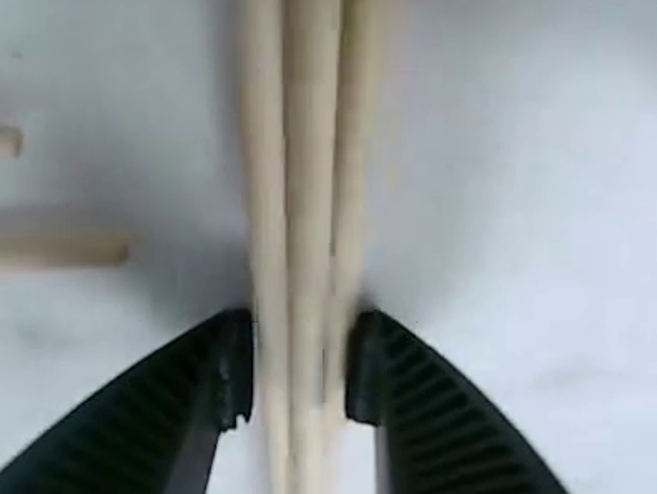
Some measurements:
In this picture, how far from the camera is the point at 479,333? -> about 136 millimeters
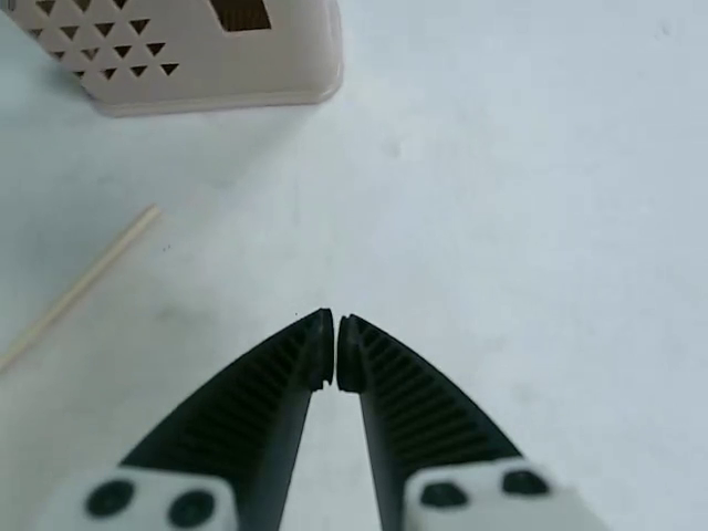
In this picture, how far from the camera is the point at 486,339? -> about 238 millimeters
